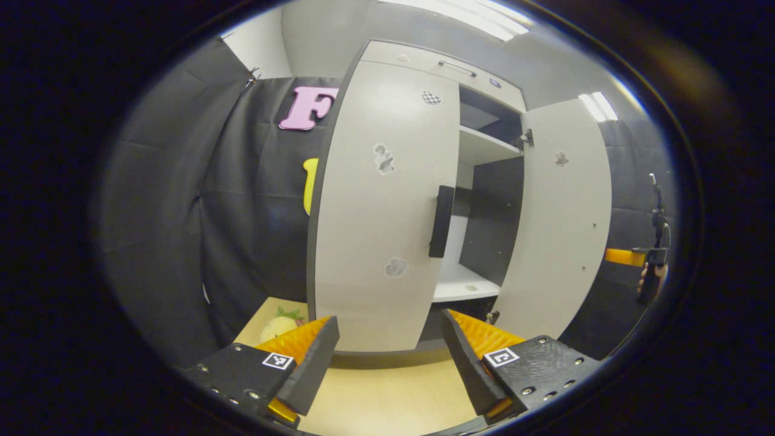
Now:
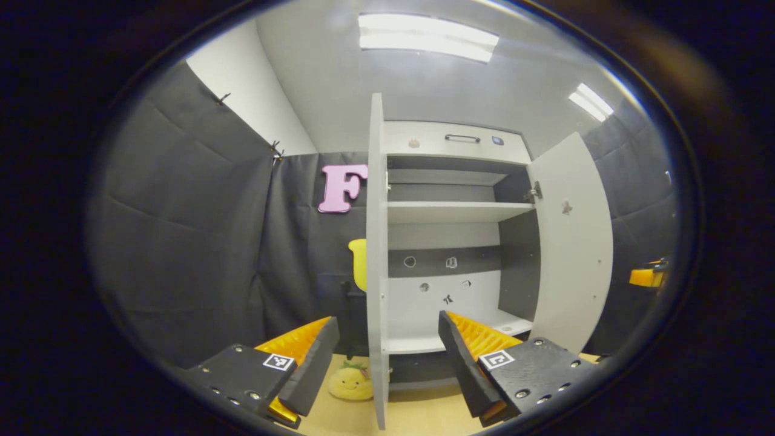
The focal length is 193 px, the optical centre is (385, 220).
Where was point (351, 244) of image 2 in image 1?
[307, 164]
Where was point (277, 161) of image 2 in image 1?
[250, 84]
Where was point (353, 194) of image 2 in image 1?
[321, 113]
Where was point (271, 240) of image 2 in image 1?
[223, 157]
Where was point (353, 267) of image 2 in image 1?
[305, 189]
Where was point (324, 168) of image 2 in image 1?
[297, 89]
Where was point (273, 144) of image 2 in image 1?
[252, 70]
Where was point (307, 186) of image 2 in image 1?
[274, 104]
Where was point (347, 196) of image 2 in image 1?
[314, 115]
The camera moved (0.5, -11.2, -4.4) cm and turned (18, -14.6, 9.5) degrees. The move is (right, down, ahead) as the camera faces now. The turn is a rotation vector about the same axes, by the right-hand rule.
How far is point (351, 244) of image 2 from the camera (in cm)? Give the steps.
Match in image 1: (307, 164)
Lens distortion: too large to triangulate
Estimated depth ≈ 93.7 cm
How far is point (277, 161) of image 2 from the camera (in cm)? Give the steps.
Match in image 1: (250, 84)
Lens distortion: too large to triangulate
Estimated depth ≈ 107.1 cm
